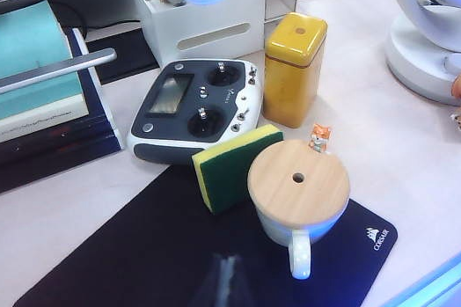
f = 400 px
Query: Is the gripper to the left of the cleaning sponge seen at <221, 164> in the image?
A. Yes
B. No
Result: B
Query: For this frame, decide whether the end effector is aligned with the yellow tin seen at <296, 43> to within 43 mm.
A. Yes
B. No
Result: B
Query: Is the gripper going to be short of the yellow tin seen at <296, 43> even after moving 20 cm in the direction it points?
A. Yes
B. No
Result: A
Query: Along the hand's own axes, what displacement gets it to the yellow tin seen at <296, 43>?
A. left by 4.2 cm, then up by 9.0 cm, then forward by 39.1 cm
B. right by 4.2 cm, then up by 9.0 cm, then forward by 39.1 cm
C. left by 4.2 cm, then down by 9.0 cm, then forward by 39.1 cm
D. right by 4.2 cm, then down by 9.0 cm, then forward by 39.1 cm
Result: D
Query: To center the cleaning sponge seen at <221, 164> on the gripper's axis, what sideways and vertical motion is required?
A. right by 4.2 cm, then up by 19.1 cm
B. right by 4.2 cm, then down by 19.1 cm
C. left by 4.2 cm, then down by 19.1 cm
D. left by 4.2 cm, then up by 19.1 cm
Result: C
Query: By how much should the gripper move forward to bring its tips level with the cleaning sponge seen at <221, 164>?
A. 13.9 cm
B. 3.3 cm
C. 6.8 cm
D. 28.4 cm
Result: D
